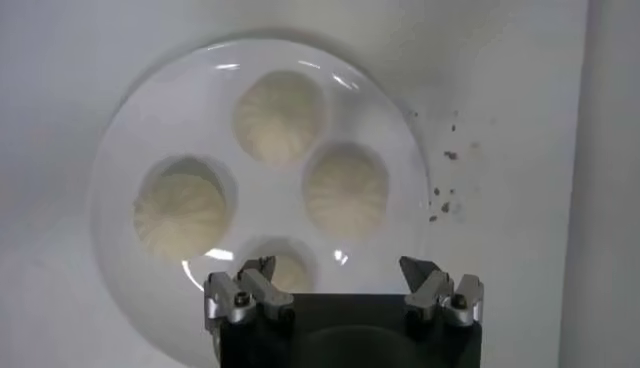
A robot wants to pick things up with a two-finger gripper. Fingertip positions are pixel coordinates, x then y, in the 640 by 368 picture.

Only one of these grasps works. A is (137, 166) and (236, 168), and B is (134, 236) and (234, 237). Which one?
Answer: B

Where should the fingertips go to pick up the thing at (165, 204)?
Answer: [[166, 168], [202, 261]]

